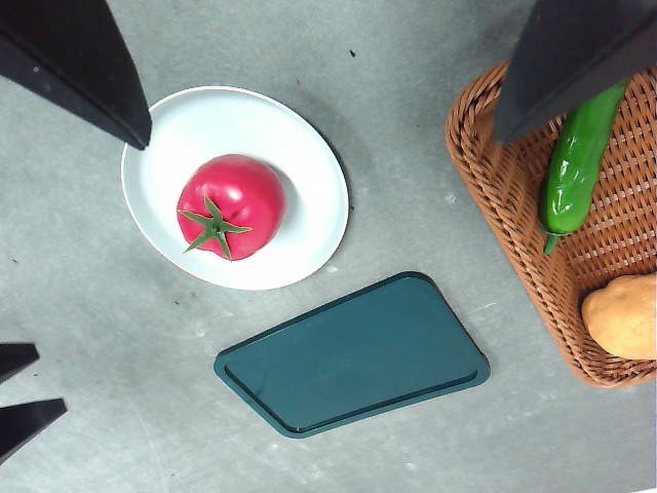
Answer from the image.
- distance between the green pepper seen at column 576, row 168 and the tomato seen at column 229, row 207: 236 mm
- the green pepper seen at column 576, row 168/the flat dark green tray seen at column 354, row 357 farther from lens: the flat dark green tray
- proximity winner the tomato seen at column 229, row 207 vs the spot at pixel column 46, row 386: the tomato seen at column 229, row 207
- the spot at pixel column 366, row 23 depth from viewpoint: 309 mm
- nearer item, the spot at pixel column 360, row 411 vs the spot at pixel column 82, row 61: the spot at pixel column 82, row 61
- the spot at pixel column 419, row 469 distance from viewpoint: 604 mm
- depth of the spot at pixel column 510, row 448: 555 mm
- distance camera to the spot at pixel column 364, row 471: 623 mm
